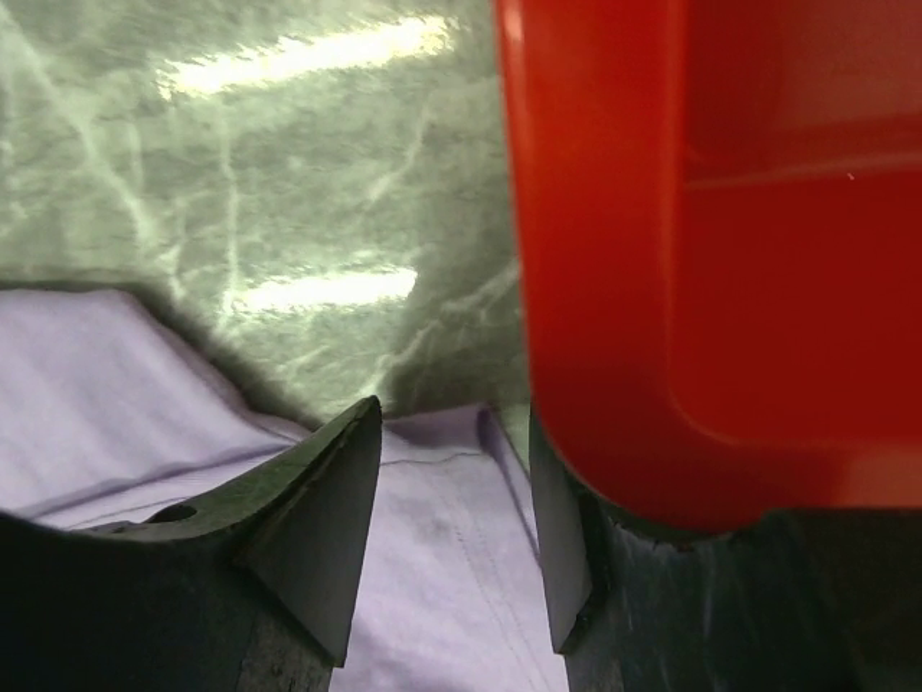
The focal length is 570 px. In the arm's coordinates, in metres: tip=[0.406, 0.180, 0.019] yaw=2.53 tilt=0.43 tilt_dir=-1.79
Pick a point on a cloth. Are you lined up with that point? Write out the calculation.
Cloth: at (123, 426)
Spot straight below the gripper: (456, 402)
Error right in the image ≈ -0.104 m
Error up in the image ≈ -0.017 m
Image right, in the arm's axes = (cos(yaw), sin(yaw)) = (cos(2.53), sin(2.53)) = (-0.819, 0.574)
Image up, in the arm's axes = (-sin(yaw), cos(yaw)) = (-0.574, -0.819)
Move = error right × image right + error up × image up = -0.104 × (-0.819, 0.574) + (-0.017) × (-0.574, -0.819) = (0.095, -0.046) m
Goal = tip + move = (0.406, 0.180) + (0.095, -0.046) = (0.501, 0.134) m
Distance to move = √(0.095² + (-0.046)²) = 0.106 m
Lined up (within 0.02 m)? 0.106 ≥ 0.02, so no
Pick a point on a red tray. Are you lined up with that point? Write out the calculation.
Red tray: at (718, 152)
Spot straight below the gripper: (456, 402)
Error right in the image ≈ 0.054 m
Error up in the image ≈ 0.067 m
Image right, in the arm's axes = (cos(yaw), sin(yaw)) = (cos(2.53), sin(2.53)) = (-0.819, 0.574)
Image up, in the arm's axes = (-sin(yaw), cos(yaw)) = (-0.574, -0.819)
Move = error right × image right + error up × image up = 0.054 × (-0.819, 0.574) + 0.067 × (-0.574, -0.819) = (-0.083, -0.024) m
Goal = tip + move = (0.406, 0.180) + (-0.083, -0.024) = (0.323, 0.156) m
Distance to move = √((-0.083)² + (-0.024)²) = 0.086 m
Lined up (within 0.02 m)? 0.086 ≥ 0.02, so no
